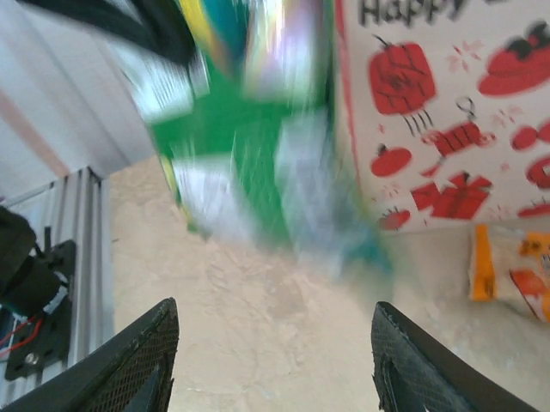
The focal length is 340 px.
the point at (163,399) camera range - 8.4 centimeters
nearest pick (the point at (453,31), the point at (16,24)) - the point at (453,31)
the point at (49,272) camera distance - 43.4 centimeters
